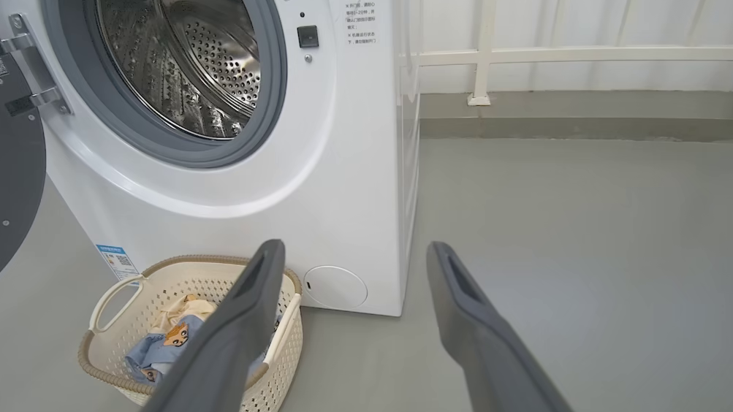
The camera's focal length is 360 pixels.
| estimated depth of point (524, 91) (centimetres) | 125 |
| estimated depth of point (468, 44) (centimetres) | 112 |
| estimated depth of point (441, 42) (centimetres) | 113 |
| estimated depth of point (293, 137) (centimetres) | 45 |
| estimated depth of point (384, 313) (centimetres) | 60 |
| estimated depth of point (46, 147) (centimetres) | 48 |
